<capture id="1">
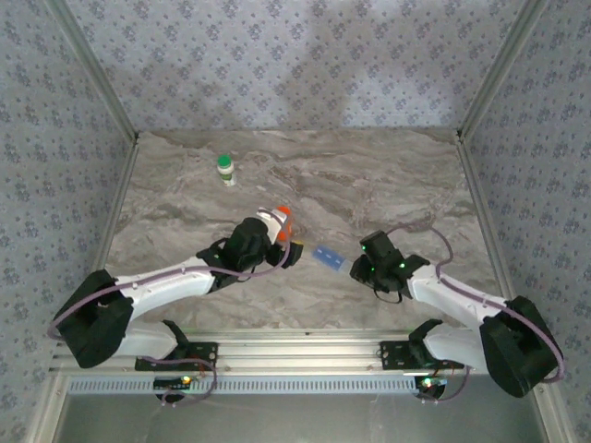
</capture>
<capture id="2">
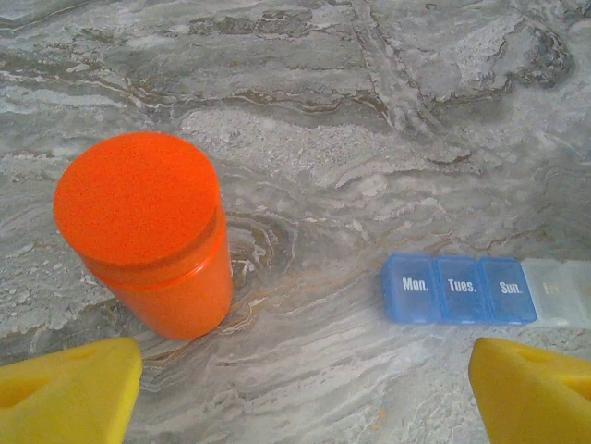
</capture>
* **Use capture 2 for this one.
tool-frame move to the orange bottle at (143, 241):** Left 4.8 cm, up 2.0 cm, forward 2.5 cm
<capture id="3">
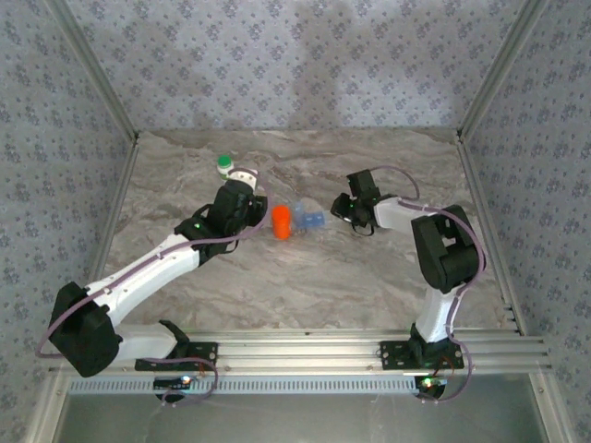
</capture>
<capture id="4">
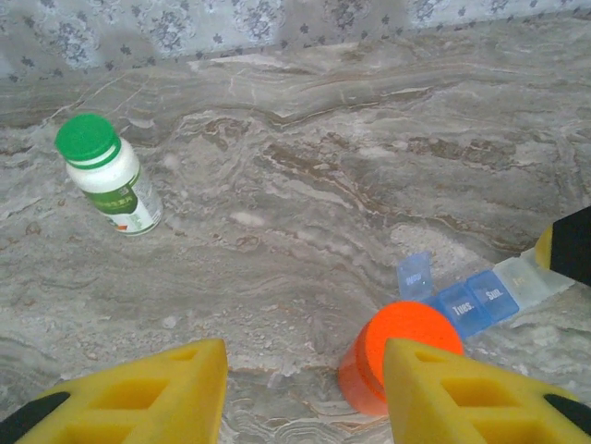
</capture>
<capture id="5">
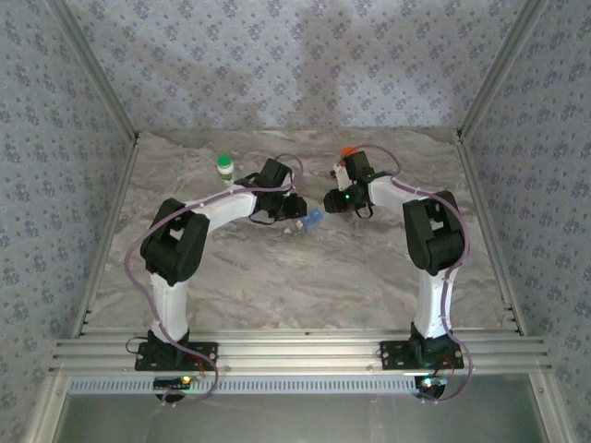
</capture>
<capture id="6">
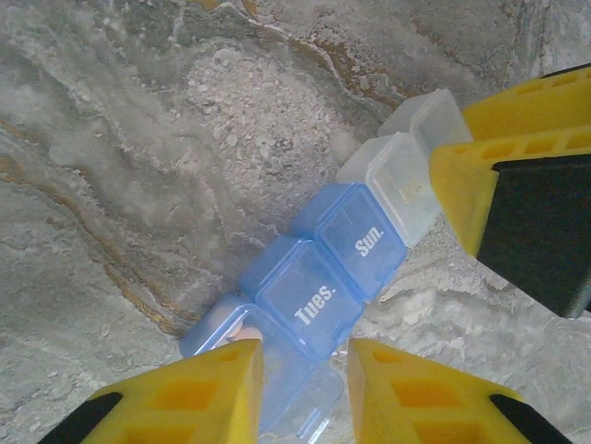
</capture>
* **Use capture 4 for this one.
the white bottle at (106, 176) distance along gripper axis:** 18.3 cm
